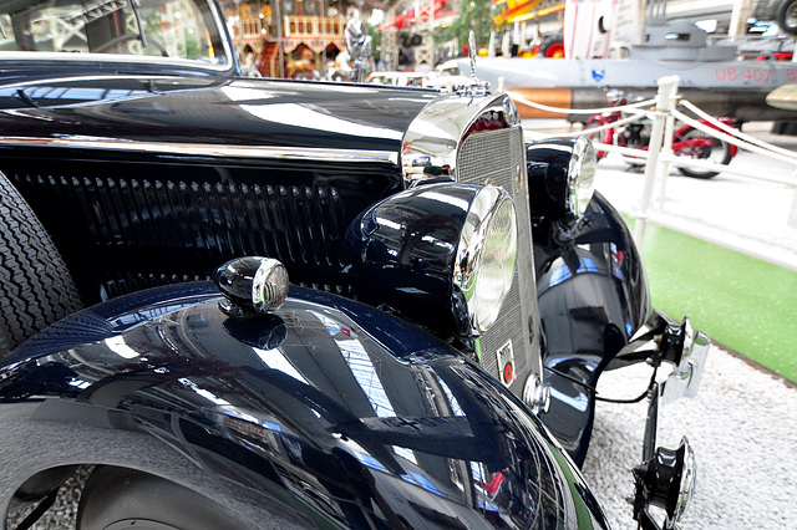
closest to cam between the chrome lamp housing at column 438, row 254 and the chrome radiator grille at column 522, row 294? The chrome lamp housing.
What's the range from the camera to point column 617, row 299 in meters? 1.87 metres.
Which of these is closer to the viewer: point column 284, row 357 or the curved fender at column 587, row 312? Point column 284, row 357.
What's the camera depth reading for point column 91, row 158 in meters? 1.52 metres.
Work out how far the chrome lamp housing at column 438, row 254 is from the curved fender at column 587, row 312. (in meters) 0.72 metres.
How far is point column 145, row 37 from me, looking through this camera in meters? 2.01 metres.
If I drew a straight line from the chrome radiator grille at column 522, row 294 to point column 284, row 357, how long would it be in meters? 0.68 metres.
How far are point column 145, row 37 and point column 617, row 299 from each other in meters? 1.34 metres.
